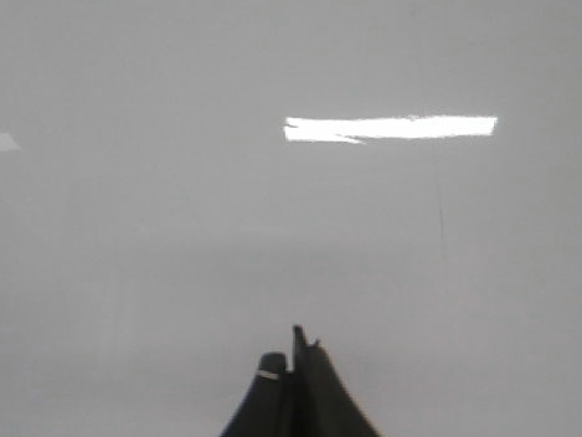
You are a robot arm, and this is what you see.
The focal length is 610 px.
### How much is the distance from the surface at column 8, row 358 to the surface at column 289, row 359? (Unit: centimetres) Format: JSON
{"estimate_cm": 17.6}

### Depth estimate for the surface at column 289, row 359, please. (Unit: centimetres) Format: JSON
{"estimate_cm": 33.2}

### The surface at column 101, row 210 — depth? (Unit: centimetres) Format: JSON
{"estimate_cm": 36.2}

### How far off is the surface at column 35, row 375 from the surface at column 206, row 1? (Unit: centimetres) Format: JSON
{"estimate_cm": 24.4}

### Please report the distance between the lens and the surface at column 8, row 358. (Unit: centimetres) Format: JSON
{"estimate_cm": 37.1}

